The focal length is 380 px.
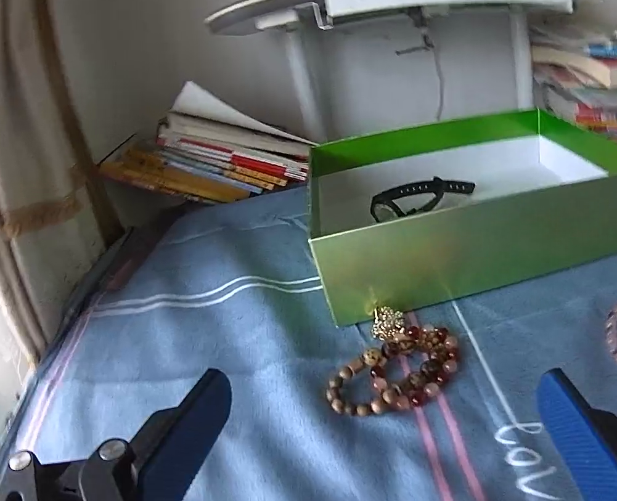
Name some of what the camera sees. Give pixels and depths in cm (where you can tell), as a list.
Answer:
- green box [481,255]: 22.9 cm
- black band [421,196]
- gold ornament [387,321]: 23.6 cm

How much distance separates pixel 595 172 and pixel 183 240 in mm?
470

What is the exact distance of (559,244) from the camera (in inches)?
8.85

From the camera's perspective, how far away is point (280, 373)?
9.15 inches

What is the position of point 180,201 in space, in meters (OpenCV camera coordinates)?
(-0.202, -0.075, 0.565)

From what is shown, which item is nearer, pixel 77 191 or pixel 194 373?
pixel 194 373

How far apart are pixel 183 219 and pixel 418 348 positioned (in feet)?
1.296

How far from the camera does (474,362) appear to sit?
0.658 ft

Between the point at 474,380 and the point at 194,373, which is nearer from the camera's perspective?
the point at 474,380

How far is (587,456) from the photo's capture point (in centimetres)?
6.1

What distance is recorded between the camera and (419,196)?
375 millimetres

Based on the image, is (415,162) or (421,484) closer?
(421,484)

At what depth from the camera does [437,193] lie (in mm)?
356

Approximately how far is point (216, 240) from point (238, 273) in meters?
0.094

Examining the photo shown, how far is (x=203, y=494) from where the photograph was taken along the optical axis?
0.175 meters

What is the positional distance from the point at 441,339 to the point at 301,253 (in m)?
0.176

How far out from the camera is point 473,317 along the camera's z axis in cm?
23.1

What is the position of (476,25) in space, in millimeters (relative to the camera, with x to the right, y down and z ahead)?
(258, -380, 504)
